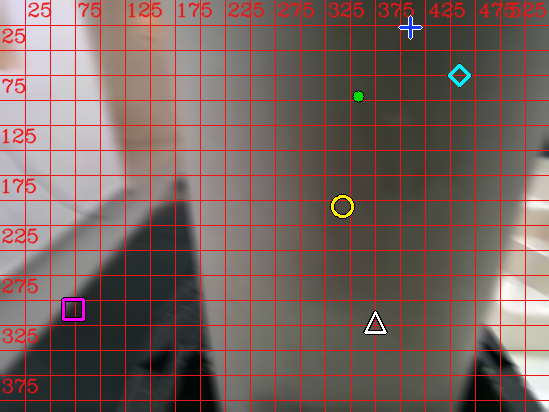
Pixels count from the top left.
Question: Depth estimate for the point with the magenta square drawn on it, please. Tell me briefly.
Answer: Around 29.1 centimetres.

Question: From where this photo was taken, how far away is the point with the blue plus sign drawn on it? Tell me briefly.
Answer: Maybe 3.9 centimetres.

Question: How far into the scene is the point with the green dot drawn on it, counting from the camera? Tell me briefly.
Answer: About 4.1 centimetres.

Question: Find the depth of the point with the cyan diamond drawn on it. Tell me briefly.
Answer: Estimated at 4.0 centimetres.

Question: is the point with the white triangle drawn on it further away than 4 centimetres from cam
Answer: Yes

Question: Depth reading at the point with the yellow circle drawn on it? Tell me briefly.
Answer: Roughly 4.5 centimetres.

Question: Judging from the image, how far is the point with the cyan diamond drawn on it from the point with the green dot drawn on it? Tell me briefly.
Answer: Straight line: 1.2 centimetres.

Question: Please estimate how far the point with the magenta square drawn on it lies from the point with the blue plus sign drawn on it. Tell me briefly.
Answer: Straight line: 33.3 centimetres.

